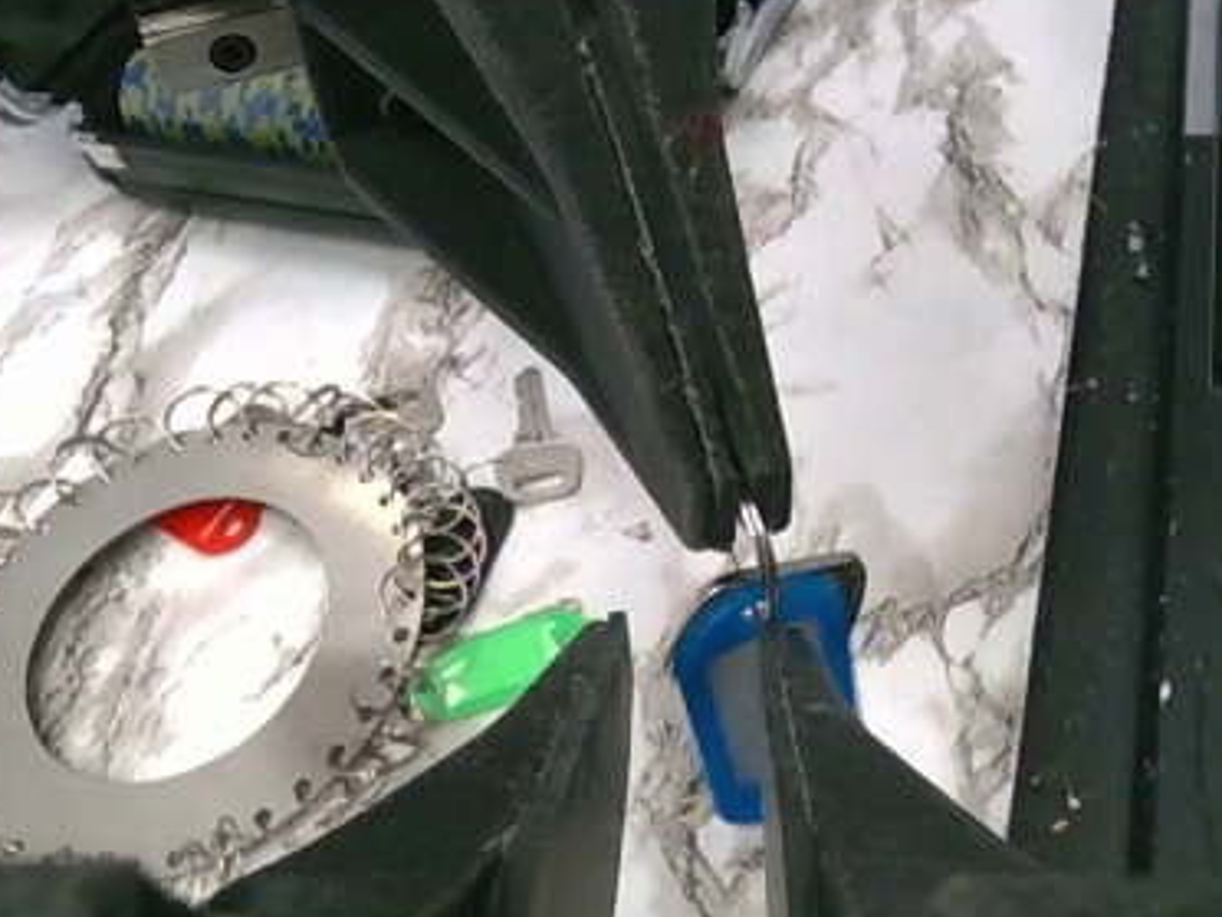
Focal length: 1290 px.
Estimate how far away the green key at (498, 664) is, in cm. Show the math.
Real size ≈ 4.8 cm
Opposite edges: (416, 706), (586, 620)
Size in the image = √((586 − 416)² + (706 − 620)²) = 191 px
Depth = focal length × real size ÷ size in the image = 1290 × 4.8 ÷ 191 = 32.4 cm
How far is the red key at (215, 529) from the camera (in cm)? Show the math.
Real size ≈ 2.9 cm
Opposite edges: (162, 529), (257, 529)
Size in the image = 257 − 162 = 95 px
Depth = focal length × real size ÷ size in the image = 1290 × 2.9 ÷ 95 = 39.4 cm
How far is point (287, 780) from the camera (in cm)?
31.6
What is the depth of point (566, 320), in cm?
15.0
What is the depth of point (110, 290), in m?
0.451
